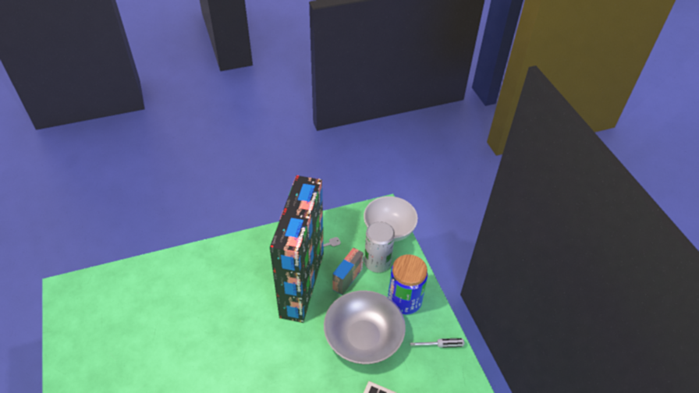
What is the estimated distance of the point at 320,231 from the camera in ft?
4.460

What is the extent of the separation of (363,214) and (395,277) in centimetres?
25.4

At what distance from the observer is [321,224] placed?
53.20 inches

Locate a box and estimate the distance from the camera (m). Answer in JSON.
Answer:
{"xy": [347, 270], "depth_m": 1.358}

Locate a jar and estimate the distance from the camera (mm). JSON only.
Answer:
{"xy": [408, 283], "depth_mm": 1268}

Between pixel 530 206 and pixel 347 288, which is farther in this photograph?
pixel 530 206

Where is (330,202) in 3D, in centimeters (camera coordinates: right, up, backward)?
(-8.0, -2.4, -249.1)

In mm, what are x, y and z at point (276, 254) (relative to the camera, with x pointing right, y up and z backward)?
(-142, -113, -1161)

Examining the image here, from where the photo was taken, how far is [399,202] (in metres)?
1.537

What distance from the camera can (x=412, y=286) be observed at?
1278 millimetres

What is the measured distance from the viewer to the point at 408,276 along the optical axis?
127.6 centimetres

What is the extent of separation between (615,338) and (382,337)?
20.85 inches

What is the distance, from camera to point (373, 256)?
1.391 m

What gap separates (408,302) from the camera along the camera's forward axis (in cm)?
131.9

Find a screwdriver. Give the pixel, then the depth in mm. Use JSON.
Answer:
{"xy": [443, 343], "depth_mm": 1300}

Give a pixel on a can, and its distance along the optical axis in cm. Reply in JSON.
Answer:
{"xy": [378, 246], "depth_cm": 135.6}

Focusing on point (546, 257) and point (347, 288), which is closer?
point (347, 288)

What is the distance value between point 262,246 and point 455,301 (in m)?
0.967

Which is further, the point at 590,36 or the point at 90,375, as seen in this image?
the point at 590,36

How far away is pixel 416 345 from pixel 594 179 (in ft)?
1.731

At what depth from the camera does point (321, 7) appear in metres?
2.301
